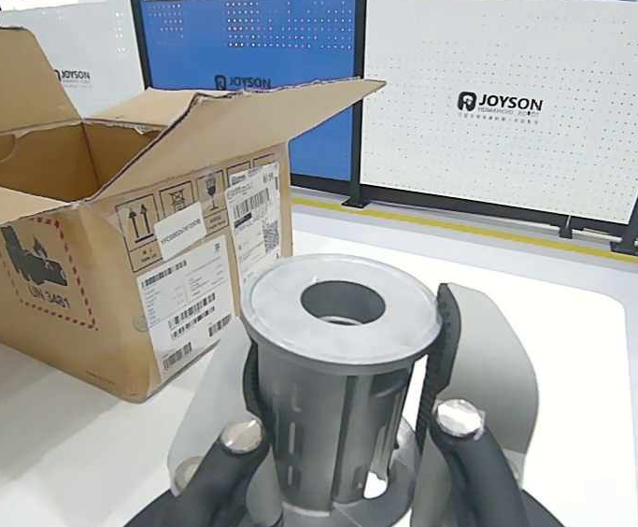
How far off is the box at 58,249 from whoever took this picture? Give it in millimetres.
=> About 323 mm
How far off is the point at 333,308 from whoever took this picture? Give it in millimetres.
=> About 113 mm
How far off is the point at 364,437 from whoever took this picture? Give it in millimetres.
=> About 98 mm
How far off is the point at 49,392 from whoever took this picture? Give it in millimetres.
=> About 382 mm
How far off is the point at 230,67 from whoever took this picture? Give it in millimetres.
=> About 2886 mm
